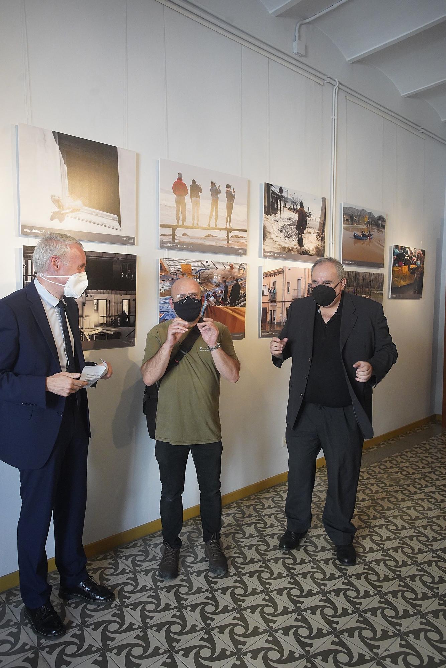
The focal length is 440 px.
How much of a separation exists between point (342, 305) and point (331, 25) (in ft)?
9.97

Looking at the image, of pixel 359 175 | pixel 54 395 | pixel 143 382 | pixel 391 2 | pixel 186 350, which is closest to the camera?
pixel 54 395

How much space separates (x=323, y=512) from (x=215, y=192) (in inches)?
97.1

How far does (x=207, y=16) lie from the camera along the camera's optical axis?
3260 millimetres

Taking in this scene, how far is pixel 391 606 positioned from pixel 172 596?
1.23 meters

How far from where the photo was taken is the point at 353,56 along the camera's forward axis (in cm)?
452

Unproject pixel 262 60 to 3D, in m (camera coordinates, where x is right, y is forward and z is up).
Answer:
(0.33, 3.71, 2.29)

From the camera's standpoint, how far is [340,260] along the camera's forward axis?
15.2 ft

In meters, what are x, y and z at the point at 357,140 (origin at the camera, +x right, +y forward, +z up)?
(1.43, 4.72, 2.06)

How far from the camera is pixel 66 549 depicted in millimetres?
2406

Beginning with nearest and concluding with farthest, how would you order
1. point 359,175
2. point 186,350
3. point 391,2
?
point 186,350 → point 391,2 → point 359,175

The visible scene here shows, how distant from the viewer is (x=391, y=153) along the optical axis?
5.20m

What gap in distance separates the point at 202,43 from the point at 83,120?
1.22m

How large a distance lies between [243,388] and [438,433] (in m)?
3.43

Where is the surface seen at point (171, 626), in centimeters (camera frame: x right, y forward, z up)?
(-26, 228, -150)

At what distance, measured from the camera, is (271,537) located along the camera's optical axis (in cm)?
319

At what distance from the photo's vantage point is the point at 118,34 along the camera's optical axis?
9.31ft

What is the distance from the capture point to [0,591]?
255cm

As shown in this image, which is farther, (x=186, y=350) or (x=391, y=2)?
(x=391, y=2)

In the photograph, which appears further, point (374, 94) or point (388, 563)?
point (374, 94)

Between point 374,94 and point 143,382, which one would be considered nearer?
point 143,382

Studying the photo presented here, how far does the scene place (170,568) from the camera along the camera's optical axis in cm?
266

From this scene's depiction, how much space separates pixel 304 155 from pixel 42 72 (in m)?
2.42
